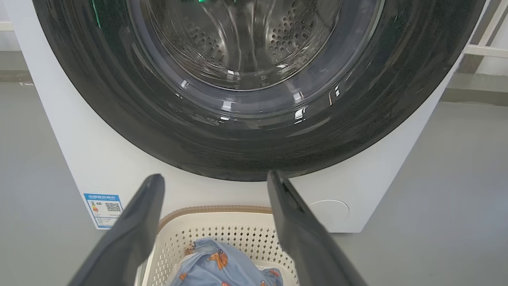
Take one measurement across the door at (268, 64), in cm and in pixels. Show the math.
Physical size ≈ 43.7 cm
Opposite edges: (61, 64), (452, 64)
Size in pixels = 452 - 61 = 391 px
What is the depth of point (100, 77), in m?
0.318
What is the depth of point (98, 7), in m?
0.280
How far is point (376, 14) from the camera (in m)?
0.289
